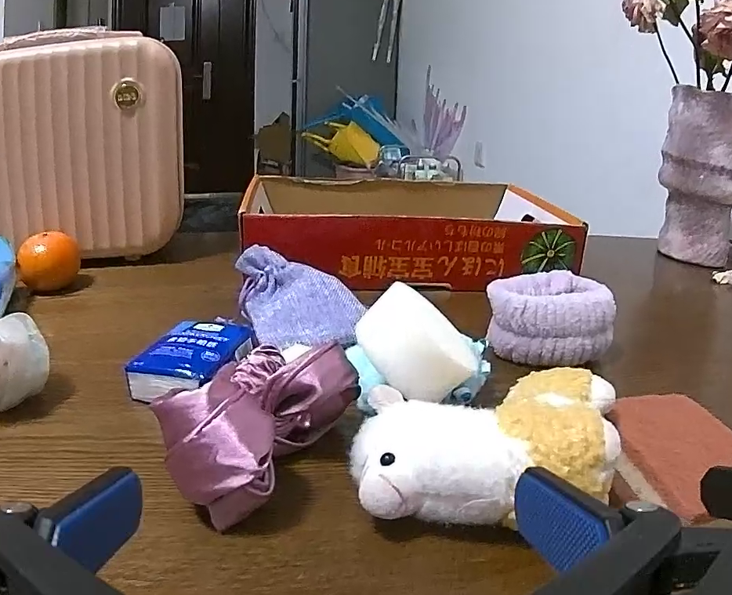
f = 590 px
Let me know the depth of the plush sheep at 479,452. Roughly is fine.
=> approximately 23 centimetres
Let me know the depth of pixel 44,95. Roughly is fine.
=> approximately 50 centimetres
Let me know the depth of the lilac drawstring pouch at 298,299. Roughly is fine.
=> approximately 42 centimetres
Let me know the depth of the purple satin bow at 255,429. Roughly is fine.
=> approximately 24 centimetres
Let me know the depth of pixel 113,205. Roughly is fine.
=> approximately 55 centimetres
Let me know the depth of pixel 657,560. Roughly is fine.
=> approximately 8 centimetres
